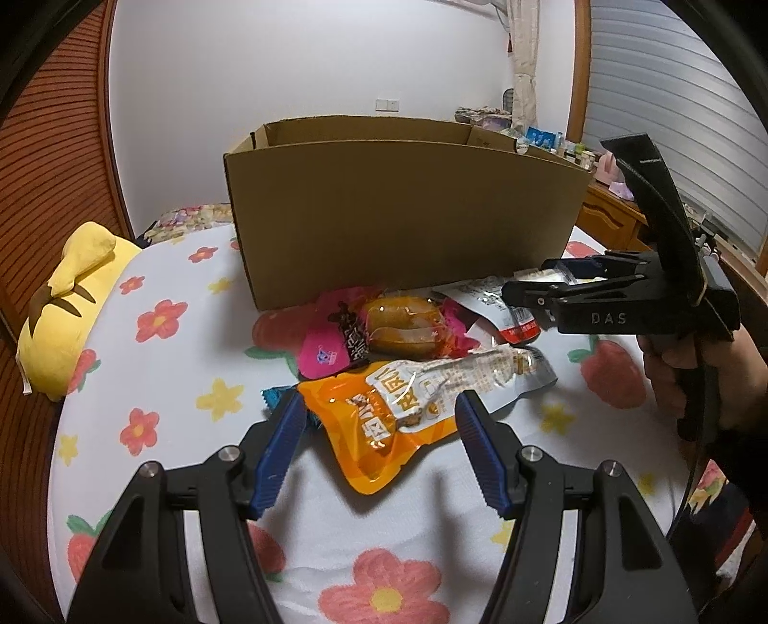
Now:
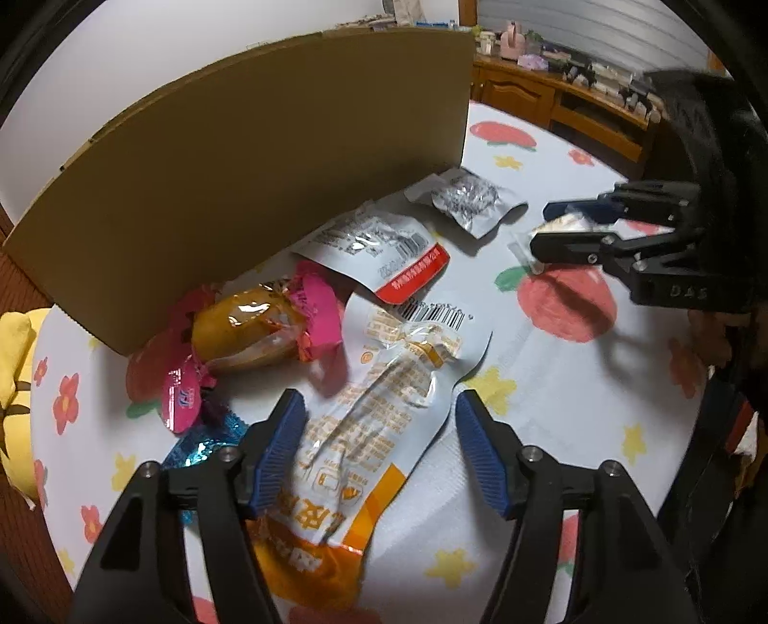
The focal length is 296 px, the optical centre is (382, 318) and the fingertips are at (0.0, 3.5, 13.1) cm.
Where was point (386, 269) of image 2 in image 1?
[506, 321]
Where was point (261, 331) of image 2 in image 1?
[426, 323]
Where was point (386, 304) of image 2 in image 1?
[505, 340]
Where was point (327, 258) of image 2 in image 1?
[466, 301]
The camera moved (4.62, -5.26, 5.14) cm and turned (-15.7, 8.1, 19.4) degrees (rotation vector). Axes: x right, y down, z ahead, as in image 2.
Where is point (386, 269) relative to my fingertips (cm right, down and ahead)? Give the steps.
In image 1: (506, 321)
Lens distortion: small
With the camera's turn undone = (506, 321) rotated by (15.7, -8.1, -19.4) degrees = (445, 206)
Disparity in y = 206 − 269 = -63 px
Pixels from centre = 206 − 318 = -112 px
Depth = (focal length × move down − pixels from centre × move ahead) / disparity = (296 × (-5.26) − (-112) × 5.14) / (-63) = (-1556.96 − (-575.68)) / (-63) = -981.28 / (-63) = 15.6 cm
Right of the camera = (x − centre x) × depth / focal length = (386 − 382) × 15.6 / 296 = 0.2 cm
Down from the camera = (y − centre y) × depth / focal length = (269 − 318) × 15.6 / 296 = -2.6 cm
From the fingertips = (right, down, depth) − fingertips = (0.2, -2.6, 15.6) − (0.0, 3.5, 13.1) = (0.2, -6.1, 2.5) cm
Would closing now pinch that exact spot? no
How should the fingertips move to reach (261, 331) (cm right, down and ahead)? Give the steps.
In image 1: (426, 323)
Lens distortion: too large to triangulate
Estimated depth ≈ 12.2 cm
Right of the camera ≈ -5.3 cm
Down from the camera ≈ 0.6 cm
From the fingertips = (right, down, depth) − fingertips = (-5.3, 0.6, 12.2) − (0.0, 3.5, 13.1) = (-5.3, -2.9, -0.9) cm
Would closing now pinch that exact spot? no
